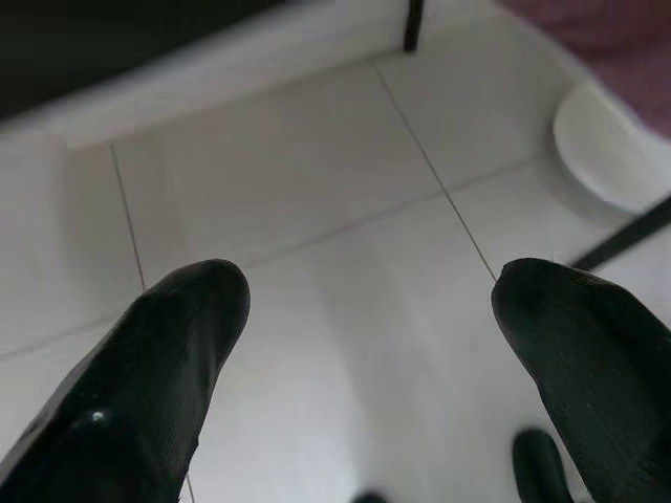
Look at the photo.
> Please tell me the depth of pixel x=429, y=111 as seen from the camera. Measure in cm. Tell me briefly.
Along the camera's viewing axis, pixel x=429, y=111 is 88.5 cm out.
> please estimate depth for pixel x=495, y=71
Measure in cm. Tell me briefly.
From the lens, pixel x=495, y=71 is about 92.3 cm away.
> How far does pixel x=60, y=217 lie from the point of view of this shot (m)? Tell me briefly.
Pixel x=60, y=217 is at a depth of 0.815 m.
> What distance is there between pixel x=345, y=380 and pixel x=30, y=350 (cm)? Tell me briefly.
The vector from pixel x=345, y=380 to pixel x=30, y=350 has a length of 53.1 cm.
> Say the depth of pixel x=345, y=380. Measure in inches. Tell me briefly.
The camera sees pixel x=345, y=380 at a depth of 26.5 in.
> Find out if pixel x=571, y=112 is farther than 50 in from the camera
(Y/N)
N
